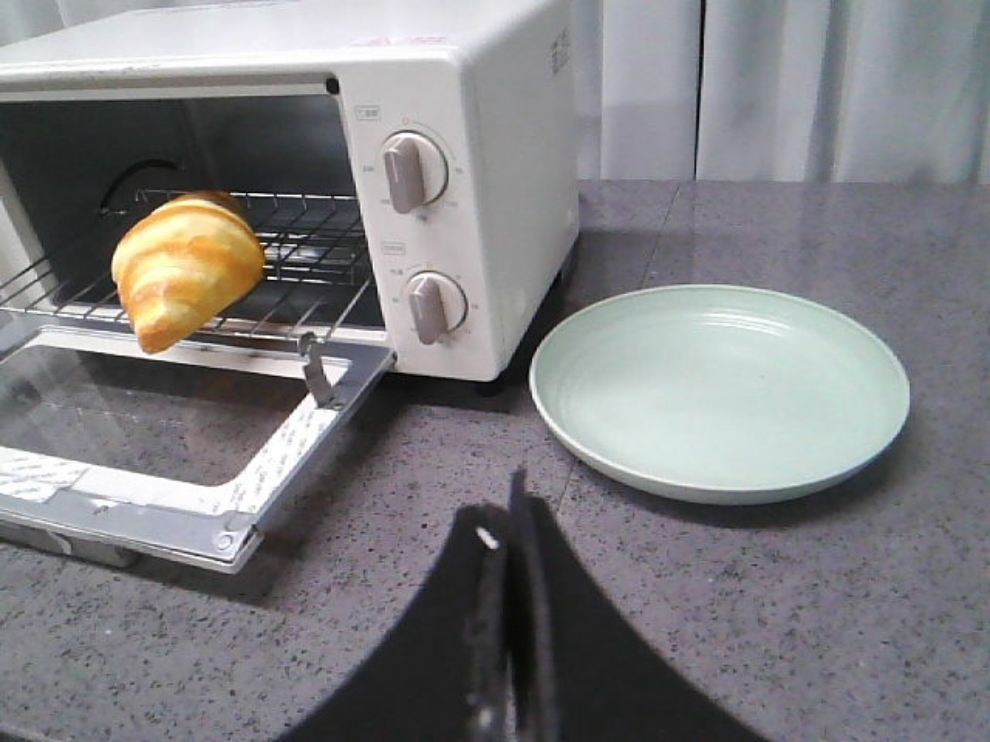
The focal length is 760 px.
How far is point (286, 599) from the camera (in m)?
0.346
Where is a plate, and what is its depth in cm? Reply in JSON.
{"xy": [716, 394], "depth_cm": 43.7}
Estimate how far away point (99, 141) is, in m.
0.555
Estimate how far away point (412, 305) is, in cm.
39.5
